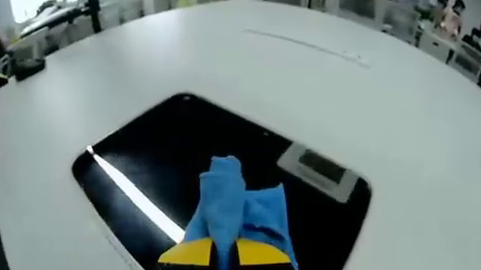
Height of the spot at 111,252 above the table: 0.0 centimeters
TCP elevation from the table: 1.5 centimeters
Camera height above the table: 14.3 centimeters
